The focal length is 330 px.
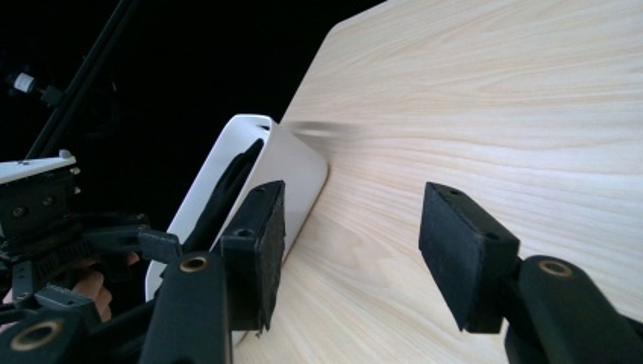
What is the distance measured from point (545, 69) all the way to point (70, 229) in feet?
1.248

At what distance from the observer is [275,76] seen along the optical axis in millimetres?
1127

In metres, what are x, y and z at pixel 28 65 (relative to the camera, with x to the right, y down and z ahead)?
(-0.745, -0.295, 0.834)

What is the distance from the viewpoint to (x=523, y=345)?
2.51 inches

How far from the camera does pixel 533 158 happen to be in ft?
0.727

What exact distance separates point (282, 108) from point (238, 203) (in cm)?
88.2

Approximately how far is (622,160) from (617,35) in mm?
93

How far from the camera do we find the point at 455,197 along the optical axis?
0.091 m

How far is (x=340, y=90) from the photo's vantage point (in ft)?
1.602

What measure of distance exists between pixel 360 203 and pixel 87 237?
0.239 metres

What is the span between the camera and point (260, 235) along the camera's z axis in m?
0.074

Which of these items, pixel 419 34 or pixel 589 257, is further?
pixel 419 34

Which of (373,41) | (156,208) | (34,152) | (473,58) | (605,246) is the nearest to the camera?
(605,246)

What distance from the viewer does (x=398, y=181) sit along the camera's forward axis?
0.311 meters

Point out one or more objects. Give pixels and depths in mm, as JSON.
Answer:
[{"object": "bin", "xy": [291, 163], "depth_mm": 366}]

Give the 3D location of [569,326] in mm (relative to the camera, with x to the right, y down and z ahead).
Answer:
(39, 23, 52)

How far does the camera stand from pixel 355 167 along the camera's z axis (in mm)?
373

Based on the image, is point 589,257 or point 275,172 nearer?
point 589,257
